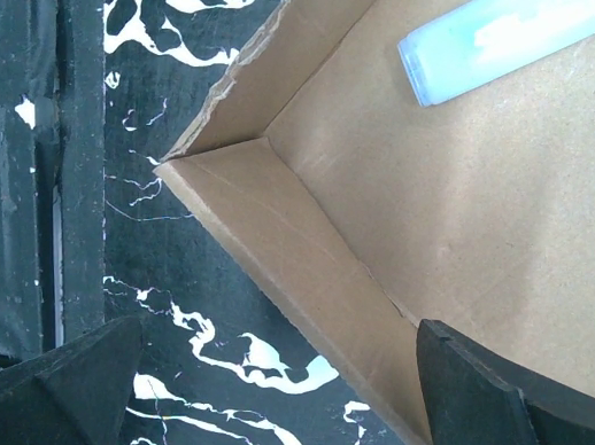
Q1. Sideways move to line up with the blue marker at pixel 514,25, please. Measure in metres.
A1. Probably 0.069 m right.

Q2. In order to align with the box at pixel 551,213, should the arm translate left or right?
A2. The answer is right.

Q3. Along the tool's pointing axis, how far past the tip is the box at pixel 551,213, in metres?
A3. Approximately 0.036 m.

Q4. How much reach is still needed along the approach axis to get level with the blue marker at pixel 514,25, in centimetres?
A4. That'd be 5.9 cm.

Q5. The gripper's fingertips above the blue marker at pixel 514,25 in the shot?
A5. No.

